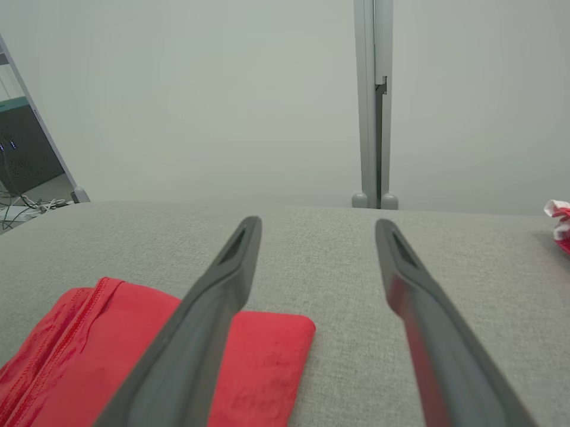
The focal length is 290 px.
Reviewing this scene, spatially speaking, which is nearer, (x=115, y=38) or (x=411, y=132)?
(x=411, y=132)

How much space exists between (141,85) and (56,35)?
0.906ft

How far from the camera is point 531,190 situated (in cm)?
54.5

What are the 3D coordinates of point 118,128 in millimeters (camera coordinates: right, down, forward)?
(-477, -247, 886)

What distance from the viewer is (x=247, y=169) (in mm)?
790

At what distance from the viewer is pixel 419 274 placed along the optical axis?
0.077 metres

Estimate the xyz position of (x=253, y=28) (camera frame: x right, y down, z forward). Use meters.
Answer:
(-0.066, -0.388, 0.606)

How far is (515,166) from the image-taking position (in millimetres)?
537

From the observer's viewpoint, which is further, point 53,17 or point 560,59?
point 53,17

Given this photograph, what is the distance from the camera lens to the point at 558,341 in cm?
18.5

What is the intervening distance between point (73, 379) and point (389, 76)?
0.622 meters

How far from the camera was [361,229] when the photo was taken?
359 millimetres

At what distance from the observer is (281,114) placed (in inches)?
26.66

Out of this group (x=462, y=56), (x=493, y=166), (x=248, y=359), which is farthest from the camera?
(x=493, y=166)

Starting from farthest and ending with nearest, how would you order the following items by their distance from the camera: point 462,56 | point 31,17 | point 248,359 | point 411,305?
point 31,17 > point 462,56 > point 248,359 > point 411,305

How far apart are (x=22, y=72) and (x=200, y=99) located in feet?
2.025

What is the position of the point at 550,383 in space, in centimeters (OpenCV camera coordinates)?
(17.2, 11.2, 16.4)

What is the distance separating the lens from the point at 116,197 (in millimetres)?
1054

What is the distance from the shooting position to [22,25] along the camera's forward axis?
829mm

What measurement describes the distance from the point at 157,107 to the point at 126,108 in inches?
4.25

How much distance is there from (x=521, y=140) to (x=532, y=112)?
0.176ft

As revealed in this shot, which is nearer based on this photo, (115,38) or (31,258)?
(31,258)

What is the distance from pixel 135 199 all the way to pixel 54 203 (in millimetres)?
881
